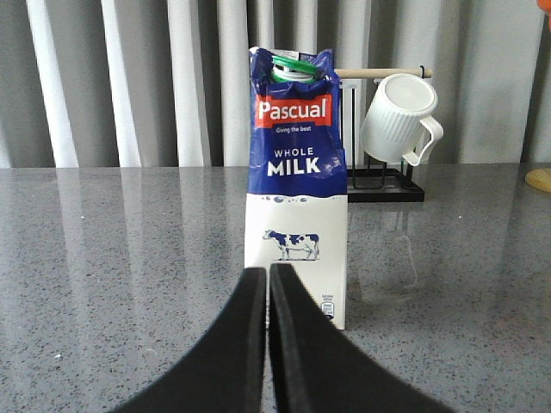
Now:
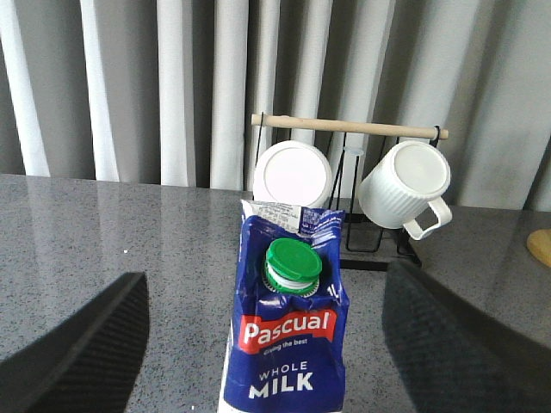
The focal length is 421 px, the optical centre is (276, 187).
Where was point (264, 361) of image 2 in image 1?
[277, 140]
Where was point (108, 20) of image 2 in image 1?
[126, 17]
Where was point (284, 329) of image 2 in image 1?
[291, 114]
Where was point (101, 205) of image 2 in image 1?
[126, 179]
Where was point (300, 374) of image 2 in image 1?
[308, 159]
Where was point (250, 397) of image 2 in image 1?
[269, 174]
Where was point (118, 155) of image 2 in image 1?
[139, 140]
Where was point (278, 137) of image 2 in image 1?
hidden
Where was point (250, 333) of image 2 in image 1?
[264, 109]
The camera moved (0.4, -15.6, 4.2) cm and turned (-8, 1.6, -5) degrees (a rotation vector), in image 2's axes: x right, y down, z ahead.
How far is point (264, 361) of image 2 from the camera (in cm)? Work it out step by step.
Match in image 1: (277, 140)
Lens distortion: small
With the camera's turn undone = (277, 140) rotated by (8, -1.6, 5) degrees = (272, 79)
Shift in y = 79 - 361 = -282 px
Pixels from centre = 79 - 187 = -108 px
Depth = (focal length * move down - pixels from centre * move ahead) / shift = (421 * (-15.6) - (-108) * 4.2) / (-282) = (-6567.6 - (-453.6)) / (-282) = -6114 / (-282) = 21.7 cm
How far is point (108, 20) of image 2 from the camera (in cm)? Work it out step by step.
Match in image 1: (126, 17)
Lens distortion: small
With the camera's turn undone = (126, 17) rotated by (8, -1.6, 5) degrees = (120, -73)
Shift in y = -73 - 20 = -93 px
Pixels from centre = -73 - 187 = -260 px
Depth = (focal length * move down - pixels from centre * move ahead) / shift = (421 * (-15.6) - (-260) * 4.2) / (-93) = (-6567.6 - (-1092)) / (-93) = -5475.6 / (-93) = 58.9 cm
